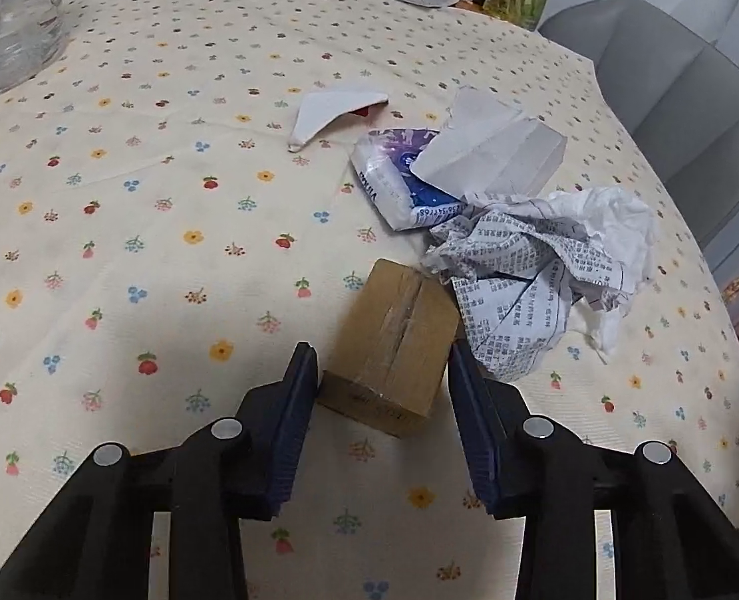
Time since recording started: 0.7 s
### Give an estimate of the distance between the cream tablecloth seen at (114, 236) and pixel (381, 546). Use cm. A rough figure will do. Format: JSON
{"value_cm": 15}

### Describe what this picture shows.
A black two-fingered gripper is around a small brown box on a cream tablecloth with a small floral and fruit print, near crumpled printed paper, white paper pieces and a blue, purple and white packet.

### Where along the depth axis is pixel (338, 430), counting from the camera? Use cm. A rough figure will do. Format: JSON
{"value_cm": 12}

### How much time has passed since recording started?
0.7 seconds have passed since recording started.

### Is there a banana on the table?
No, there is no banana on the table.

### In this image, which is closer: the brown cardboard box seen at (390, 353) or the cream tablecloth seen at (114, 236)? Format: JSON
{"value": "brown cardboard box"}

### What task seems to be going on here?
The gripper seems to be picking up or putting down an item on the table.

